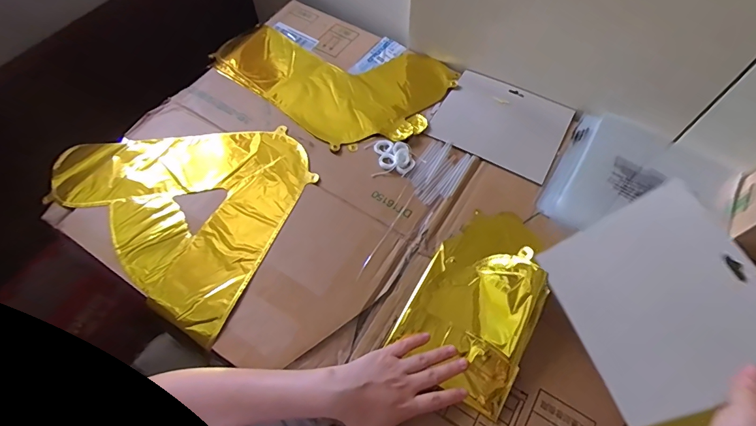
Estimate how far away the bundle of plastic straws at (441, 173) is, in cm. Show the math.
Edge pixels: (451, 145), (416, 197)
Physical size ≈ 9.2 cm
Apparent size = √((451 − 416)² + (197 − 145)²) = 63 px
Focal length ≈ 400 px
Distance from the camera = focal length × physical size ÷ apparent size = 400 × 9.2 ÷ 63 = 58.4 cm
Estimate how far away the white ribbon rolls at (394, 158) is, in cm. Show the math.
Edge pixels: (377, 160), (415, 160)
Physical size ≈ 5.6 cm
Apparent size = 415 − 377 = 38 px
Distance from the camera = focal length × physical size ÷ apparent size = 400 × 5.6 ÷ 38 = 58.9 cm
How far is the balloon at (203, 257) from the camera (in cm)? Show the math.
Edge pixels: (58, 157), (251, 280)
Physical size ≈ 33.0 cm
Apparent size = √((251 − 58)² + (280 − 157)²) = 229 px
Distance from the camera = focal length × physical size ÷ apparent size = 400 × 33.0 ÷ 229 = 57.6 cm
